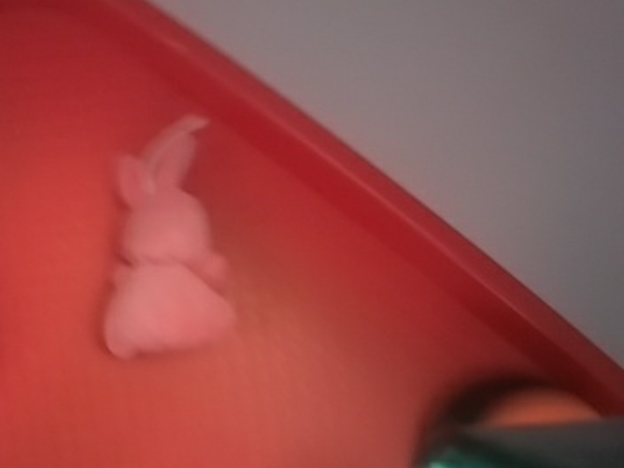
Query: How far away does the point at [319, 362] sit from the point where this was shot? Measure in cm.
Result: 23.3
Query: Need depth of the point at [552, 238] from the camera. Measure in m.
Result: 0.262
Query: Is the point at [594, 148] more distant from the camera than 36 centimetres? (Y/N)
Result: N.
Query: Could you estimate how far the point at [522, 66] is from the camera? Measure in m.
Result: 0.274
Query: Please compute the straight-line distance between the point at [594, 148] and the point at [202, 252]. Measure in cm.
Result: 18.2
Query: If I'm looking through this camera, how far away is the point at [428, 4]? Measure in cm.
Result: 26.5
